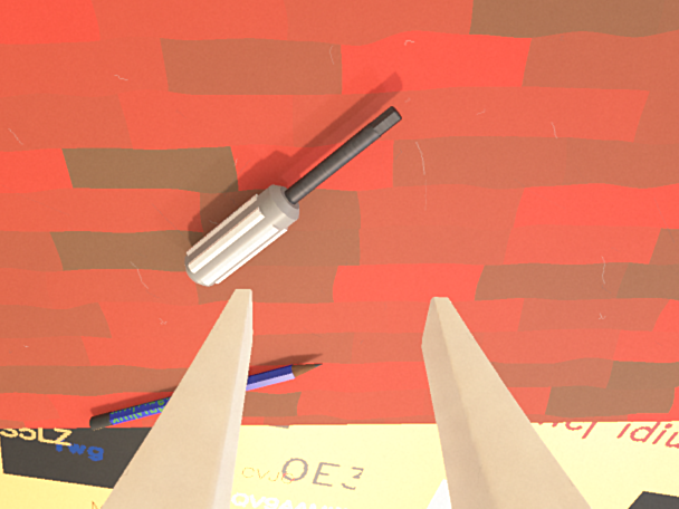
How far is it, along the gripper's heading, from the fingertips to the screwdriver, in cm? A rough figure will do.
8 cm
How far is it, along the gripper's heading, from the fingertips to the pencil, in cm? A rough figure will do.
8 cm
How far is it, along the gripper's heading, from the fingertips to the point at (95, 140), in cm? A rough figure will do.
10 cm
